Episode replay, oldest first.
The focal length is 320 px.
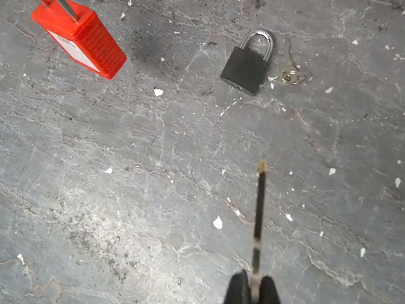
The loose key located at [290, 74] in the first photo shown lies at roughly 250 mm from the camera.
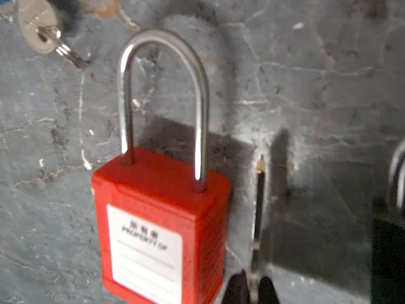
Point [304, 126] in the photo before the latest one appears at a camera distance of 247 mm.
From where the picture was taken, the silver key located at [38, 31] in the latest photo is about 108 mm away.
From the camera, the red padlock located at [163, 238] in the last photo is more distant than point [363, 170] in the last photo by 20 mm.
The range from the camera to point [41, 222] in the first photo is 286 mm.
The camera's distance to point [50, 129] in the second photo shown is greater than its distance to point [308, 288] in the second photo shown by 35 mm.
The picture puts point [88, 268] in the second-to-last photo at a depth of 275 mm.
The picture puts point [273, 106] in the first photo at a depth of 253 mm.
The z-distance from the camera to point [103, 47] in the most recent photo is 108 mm.
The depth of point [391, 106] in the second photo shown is 69 mm.
